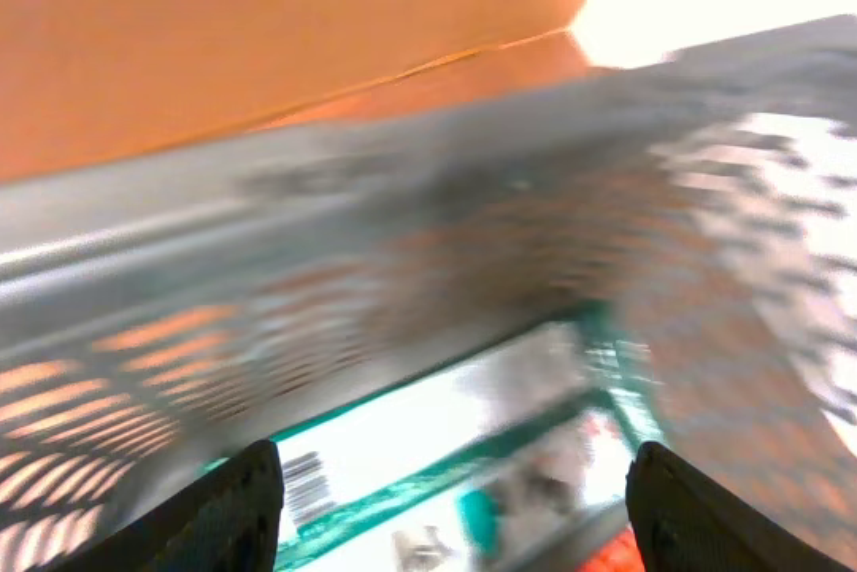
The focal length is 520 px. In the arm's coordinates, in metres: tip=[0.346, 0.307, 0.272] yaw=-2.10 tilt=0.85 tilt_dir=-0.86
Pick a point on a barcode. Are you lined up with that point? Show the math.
Barcode: at (308, 491)
Where the gripper would land if it went straight down: (308, 467)
Offset right in the picture ≈ 0.002 m
Offset up in the picture ≈ -0.014 m
Picture right, in the arm's axes = (cos(yaw), sin(yaw)) = (cos(-2.10), sin(-2.10)) = (-0.505, -0.863)
Picture up, in the arm's axes = (-sin(yaw), cos(yaw)) = (0.863, -0.505)
Move = offset right × picture right + offset up × picture up = 0.002 × (-0.505, -0.863) + (-0.014) × (0.863, -0.505) = (-0.013, 0.005) m
New position = tip + move = (0.346, 0.307) + (-0.013, 0.005) = (0.333, 0.312) m
Length of the move = √((-0.013)² + 0.005²) = 0.014 m
Lined up (within 0.02 m)? 0.014 < 0.02, so yes
